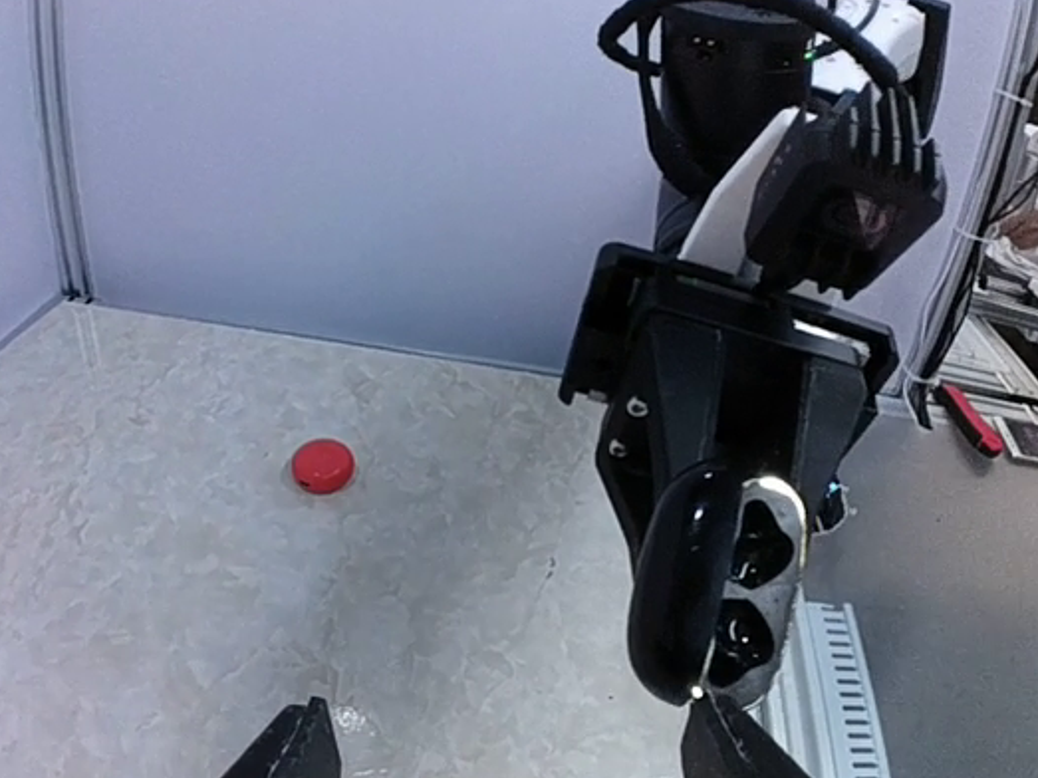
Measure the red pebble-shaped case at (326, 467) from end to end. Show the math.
True size ≈ 5.1 cm
Edges: (290, 467), (356, 467)
Apparent size = 356 − 290 = 66 px
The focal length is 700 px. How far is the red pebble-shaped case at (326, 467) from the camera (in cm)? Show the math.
Depth = focal length × true size ÷ apparent size = 700 × 5.1 ÷ 66 = 54.1 cm
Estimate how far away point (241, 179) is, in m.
0.700
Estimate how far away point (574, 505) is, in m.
0.535
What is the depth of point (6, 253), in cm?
65.6
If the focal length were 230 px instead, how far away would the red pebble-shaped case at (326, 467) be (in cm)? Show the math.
Depth = focal length × true size ÷ apparent size = 230 × 5.1 ÷ 66 = 17.8 cm
